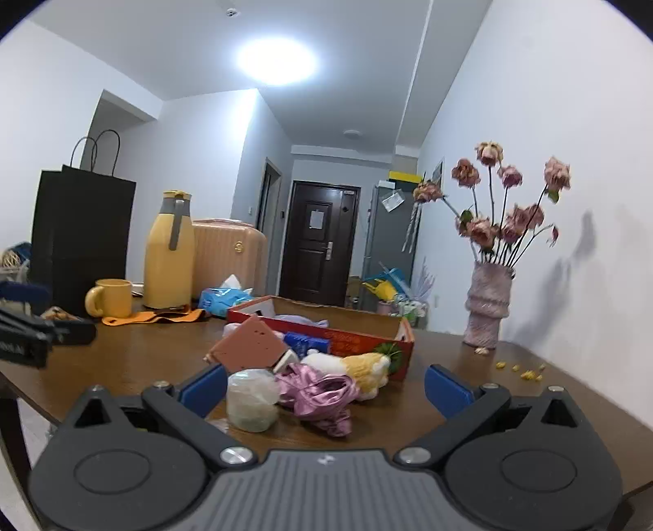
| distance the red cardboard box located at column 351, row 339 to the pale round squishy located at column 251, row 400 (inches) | 9 |
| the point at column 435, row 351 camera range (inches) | 27 |
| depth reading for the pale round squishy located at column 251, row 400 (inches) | 11 |
